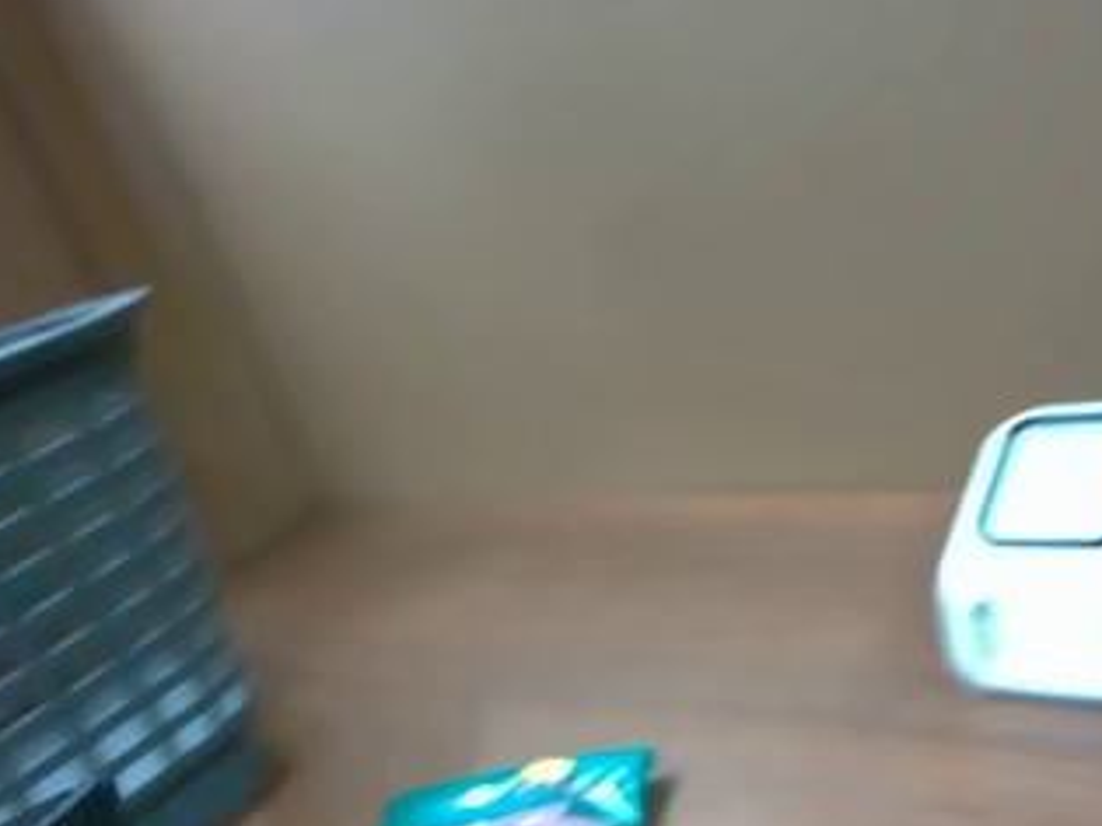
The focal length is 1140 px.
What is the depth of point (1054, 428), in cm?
53.9
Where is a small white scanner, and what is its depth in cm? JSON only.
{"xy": [1065, 544], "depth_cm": 48.3}
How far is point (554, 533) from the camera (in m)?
0.871
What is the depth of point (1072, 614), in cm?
47.1
